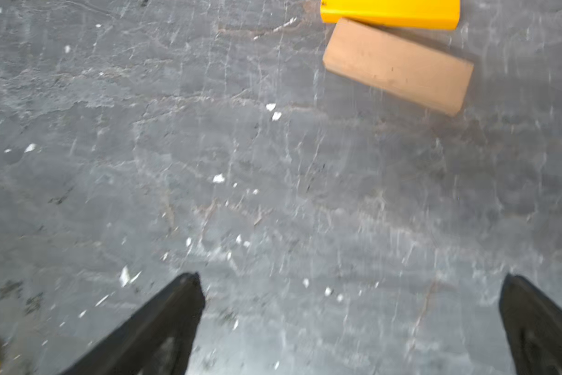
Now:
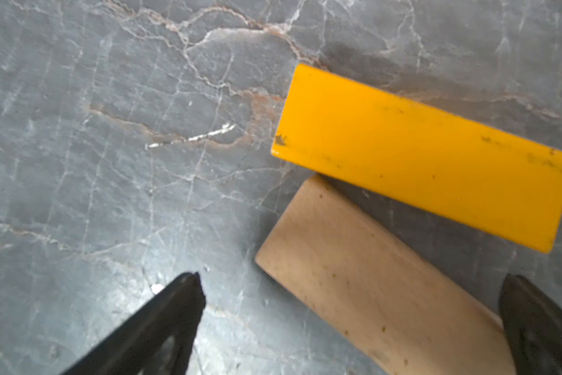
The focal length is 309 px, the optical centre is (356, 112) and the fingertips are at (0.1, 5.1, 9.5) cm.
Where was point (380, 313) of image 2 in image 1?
[388, 62]
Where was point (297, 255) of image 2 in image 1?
[342, 50]
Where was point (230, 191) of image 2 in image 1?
[300, 48]
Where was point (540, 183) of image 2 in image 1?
out of view
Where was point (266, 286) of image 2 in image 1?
[328, 88]
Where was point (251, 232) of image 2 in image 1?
[314, 65]
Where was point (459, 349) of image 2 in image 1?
[431, 69]
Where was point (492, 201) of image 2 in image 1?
[427, 4]
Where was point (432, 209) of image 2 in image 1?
[401, 15]
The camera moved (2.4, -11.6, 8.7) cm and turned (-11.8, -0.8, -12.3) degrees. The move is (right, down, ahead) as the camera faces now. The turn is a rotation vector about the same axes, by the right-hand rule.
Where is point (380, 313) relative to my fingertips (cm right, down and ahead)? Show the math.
Same point in image 1: (388, 62)
Lens distortion: small
Corrected for the turn = (388, 62) rotated by (11.8, 0.8, 12.3) degrees = (412, 3)
Shift in y = 3 - 313 = -310 px
Pixels from centre = 3 - 112 = -109 px
Depth = (focal length * move down - pixels from centre * move ahead) / shift = (309 * (-11.6) - (-109) * 8.7) / (-310) = (-3584.4 - (-948.3)) / (-310) = -2636.1 / (-310) = 8.5 cm
Right of the camera: about 0.7 cm
Down from the camera: about 5.1 cm
From the fingertips = (right, down, depth) - fingertips = (0.7, 5.1, 8.5) - (0.1, 5.1, 9.5) = (0.6, 0.0, -1.0) cm
Would the fingertips close on that exact spot? yes
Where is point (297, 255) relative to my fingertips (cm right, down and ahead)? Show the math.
Same point in image 1: (342, 50)
Lens distortion: small, but non-square pixels can throw off triangulation
Depth: about 9.5 cm
Right of the camera: about -1.8 cm
Down from the camera: about 4.1 cm
From the fingertips = (right, down, depth) - fingertips = (-1.8, 4.1, 9.5) - (0.1, 5.1, 9.5) = (-1.9, -1.0, 0.0) cm
Would the fingertips close on that exact spot? yes
